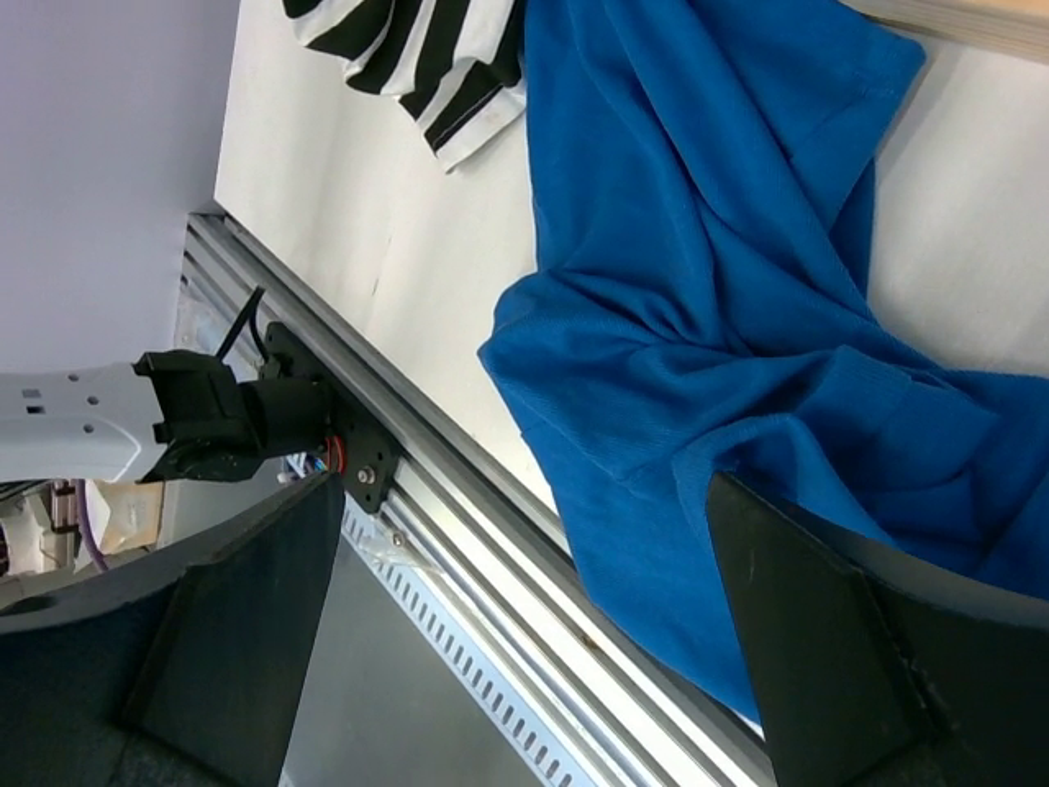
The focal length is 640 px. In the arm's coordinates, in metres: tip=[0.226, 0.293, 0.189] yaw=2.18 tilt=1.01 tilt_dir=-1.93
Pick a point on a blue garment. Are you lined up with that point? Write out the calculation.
Blue garment: at (694, 335)
Going straight down, the gripper lands at: (723, 433)
Gap right in the picture ≈ -0.035 m
Gap up in the picture ≈ 0.034 m
Picture right, in the arm's axes = (cos(yaw), sin(yaw)) = (cos(2.18), sin(2.18)) = (-0.572, 0.820)
Picture up, in the arm's axes = (-sin(yaw), cos(yaw)) = (-0.820, -0.572)
Move = gap right × picture right + gap up × picture up = -0.035 × (-0.572, 0.820) + 0.034 × (-0.820, -0.572) = (-0.008, -0.048) m
New position = tip + move = (0.226, 0.293) + (-0.008, -0.048) = (0.218, 0.245) m
Distance to move = √((-0.008)² + (-0.048)²) = 0.049 m
Lined up (within 0.02 m)? 0.049 ≥ 0.02, so no
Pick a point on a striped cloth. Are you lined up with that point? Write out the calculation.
Striped cloth: at (443, 56)
Going straight down, the gripper lands at: (723, 433)
Gap right in the picture ≈ -0.159 m
Gap up in the picture ≈ 0.176 m
Picture right, in the arm's axes = (cos(yaw), sin(yaw)) = (cos(2.18), sin(2.18)) = (-0.572, 0.820)
Picture up, in the arm's axes = (-sin(yaw), cos(yaw)) = (-0.820, -0.572)
Move = gap right × picture right + gap up × picture up = -0.159 × (-0.572, 0.820) + 0.176 × (-0.820, -0.572) = (-0.053, -0.231) m
New position = tip + move = (0.226, 0.293) + (-0.053, -0.231) = (0.173, 0.062) m
Distance to move = √((-0.053)² + (-0.231)²) = 0.237 m
Lined up (within 0.02 m)? 0.237 ≥ 0.02, so no
